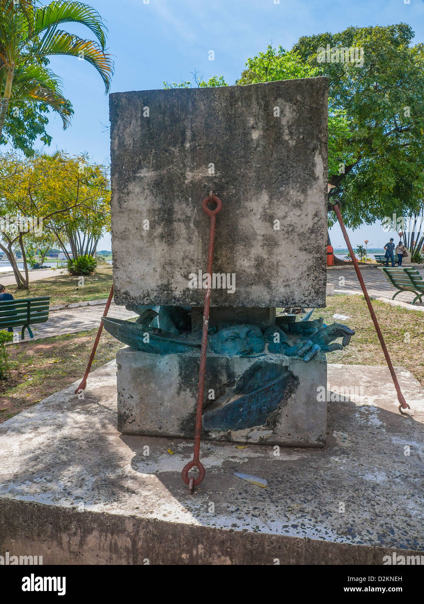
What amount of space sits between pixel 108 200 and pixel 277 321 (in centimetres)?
1569

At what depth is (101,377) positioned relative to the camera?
12.6 ft

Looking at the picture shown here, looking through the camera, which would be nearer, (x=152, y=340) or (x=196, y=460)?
(x=196, y=460)

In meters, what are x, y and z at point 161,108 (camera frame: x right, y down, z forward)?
(-0.31, -1.19, 2.48)

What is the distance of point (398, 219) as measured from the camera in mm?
21875

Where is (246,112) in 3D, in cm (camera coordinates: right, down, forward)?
(20, -112, 239)

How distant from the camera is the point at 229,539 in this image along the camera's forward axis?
1.77 metres

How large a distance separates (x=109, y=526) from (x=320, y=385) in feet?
4.50

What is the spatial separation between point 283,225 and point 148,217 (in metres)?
0.84

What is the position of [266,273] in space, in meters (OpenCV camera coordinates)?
(0.33, -0.17, 2.46)

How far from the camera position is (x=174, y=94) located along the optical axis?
247 cm

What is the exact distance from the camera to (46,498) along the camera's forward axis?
200cm

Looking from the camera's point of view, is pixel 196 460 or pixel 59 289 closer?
pixel 196 460

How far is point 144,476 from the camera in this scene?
220 centimetres

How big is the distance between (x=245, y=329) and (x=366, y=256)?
1197 inches

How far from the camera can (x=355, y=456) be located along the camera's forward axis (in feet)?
7.85

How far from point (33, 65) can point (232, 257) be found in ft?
29.2

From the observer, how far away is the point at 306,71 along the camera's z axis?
58.9 feet

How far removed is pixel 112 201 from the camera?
2572 mm

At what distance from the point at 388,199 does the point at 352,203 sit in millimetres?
1730
